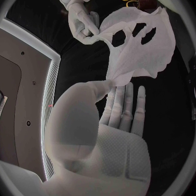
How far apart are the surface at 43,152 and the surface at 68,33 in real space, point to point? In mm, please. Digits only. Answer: 1788
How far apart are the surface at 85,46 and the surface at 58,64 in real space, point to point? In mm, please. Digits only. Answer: 811
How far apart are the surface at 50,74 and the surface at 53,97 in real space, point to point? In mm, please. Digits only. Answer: 392
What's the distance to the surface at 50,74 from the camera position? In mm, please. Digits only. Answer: 1017
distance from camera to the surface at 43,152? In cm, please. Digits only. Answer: 70.8
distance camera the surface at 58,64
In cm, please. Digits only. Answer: 118.7
